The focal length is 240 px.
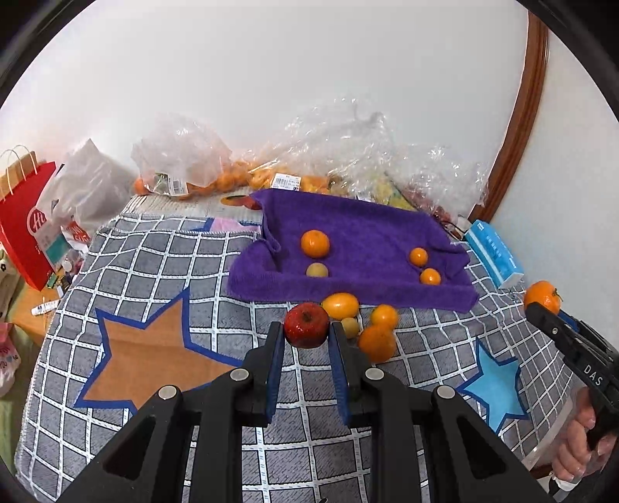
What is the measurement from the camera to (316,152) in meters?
0.439

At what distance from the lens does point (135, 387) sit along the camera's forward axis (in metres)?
0.163

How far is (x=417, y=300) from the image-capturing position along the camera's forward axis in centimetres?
30.0

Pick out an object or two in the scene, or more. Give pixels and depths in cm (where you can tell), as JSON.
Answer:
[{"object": "purple towel", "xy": [360, 236], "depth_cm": 39.8}, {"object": "red paper bag", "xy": [27, 232]}, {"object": "small red apple", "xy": [306, 325], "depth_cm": 11.3}, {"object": "small yellow-green fruit", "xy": [317, 270], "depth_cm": 29.0}]

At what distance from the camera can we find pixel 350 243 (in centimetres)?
37.8

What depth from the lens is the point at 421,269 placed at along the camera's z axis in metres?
0.363

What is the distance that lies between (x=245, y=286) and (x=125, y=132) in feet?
1.651

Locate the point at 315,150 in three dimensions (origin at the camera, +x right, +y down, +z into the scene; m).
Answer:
(0.020, -0.238, 0.436)

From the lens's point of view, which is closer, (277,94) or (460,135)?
(277,94)

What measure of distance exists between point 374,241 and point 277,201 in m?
0.178

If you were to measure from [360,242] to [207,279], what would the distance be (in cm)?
24.8

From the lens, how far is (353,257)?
13.97 inches

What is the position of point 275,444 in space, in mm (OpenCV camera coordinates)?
(-25, 146, 158)

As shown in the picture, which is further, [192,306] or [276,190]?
[276,190]

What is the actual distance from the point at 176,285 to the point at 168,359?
0.099 meters

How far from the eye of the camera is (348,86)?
1.279 ft

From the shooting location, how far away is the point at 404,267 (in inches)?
14.28

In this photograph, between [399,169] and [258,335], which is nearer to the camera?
[258,335]
